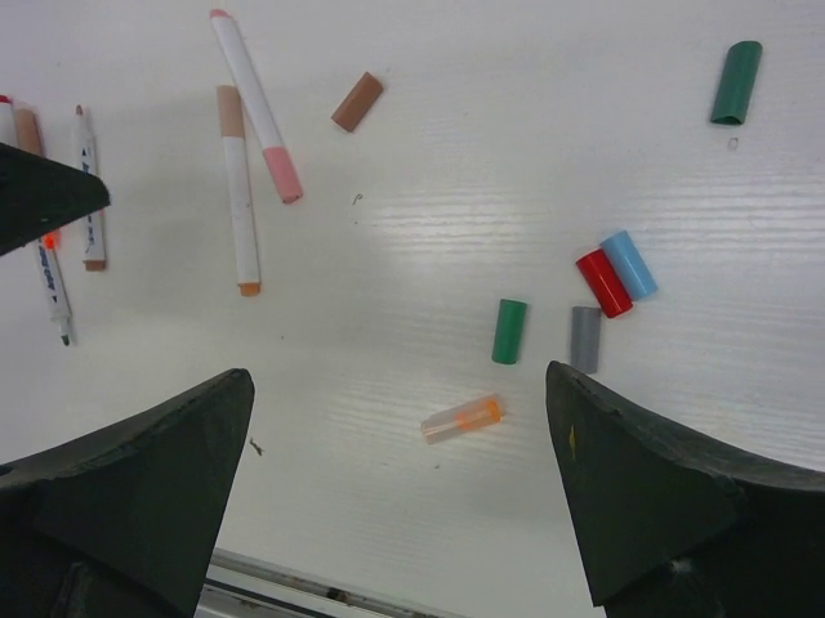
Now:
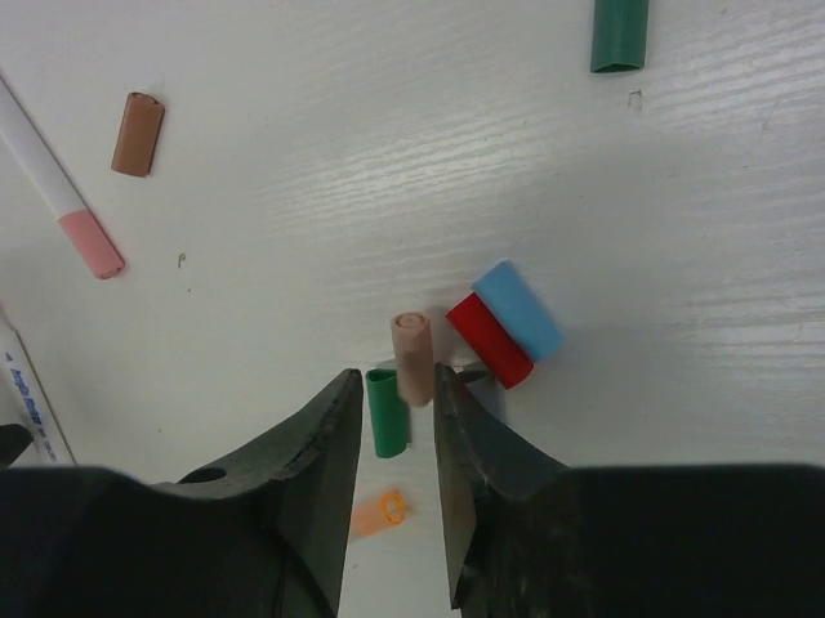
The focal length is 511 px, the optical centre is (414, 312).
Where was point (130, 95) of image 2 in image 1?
[365, 73]
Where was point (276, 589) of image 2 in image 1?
on the gripper
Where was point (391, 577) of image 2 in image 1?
[468, 476]
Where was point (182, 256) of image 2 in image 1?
[359, 196]
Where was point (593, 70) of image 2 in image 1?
[712, 119]
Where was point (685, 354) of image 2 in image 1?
[738, 310]
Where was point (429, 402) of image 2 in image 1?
[542, 329]
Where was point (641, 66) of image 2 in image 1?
[742, 122]
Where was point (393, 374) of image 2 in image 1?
[520, 303]
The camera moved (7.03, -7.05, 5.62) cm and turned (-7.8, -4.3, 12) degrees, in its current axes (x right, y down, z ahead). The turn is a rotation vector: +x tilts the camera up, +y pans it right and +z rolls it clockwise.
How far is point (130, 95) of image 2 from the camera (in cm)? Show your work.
Same point in image 1: (365, 73)
Lens distortion: small
With the camera's turn undone = (365, 73) rotated by (7.8, 4.3, -12) degrees = (342, -2)
Parallax in x = 342 - 130 = 212 px
Pixels from centre = 342 - 414 = -72 px
Depth = (focal length × move right - pixels from centre × move ahead) / parallax = (511 × 7.03 - (-72) × 5.62) / 212 = (3592.33 - (-404.64)) / 212 = 3996.97 / 212 = 18.9 cm
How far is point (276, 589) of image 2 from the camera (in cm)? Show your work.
Same point in image 1: it moves with the camera, so can't triangulate
Estimated depth ≈ 6.5 cm
